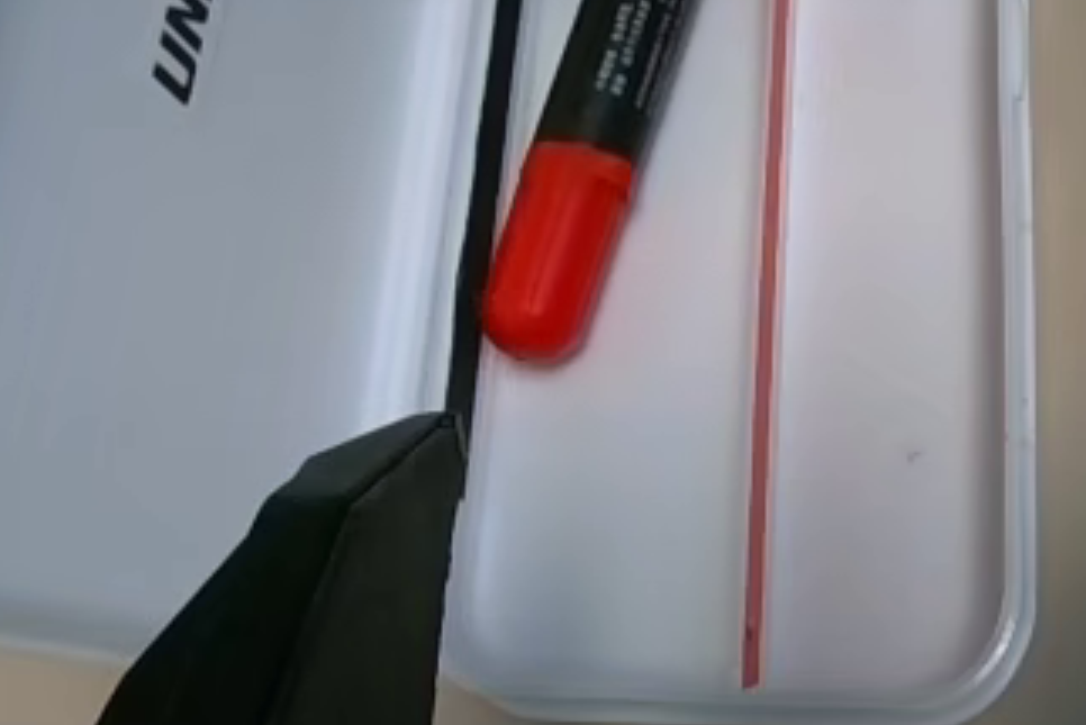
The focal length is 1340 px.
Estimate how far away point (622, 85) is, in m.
0.209
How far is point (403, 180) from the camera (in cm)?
20.7
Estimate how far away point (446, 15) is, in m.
0.219
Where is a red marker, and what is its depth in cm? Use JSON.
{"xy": [598, 112], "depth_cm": 20.7}
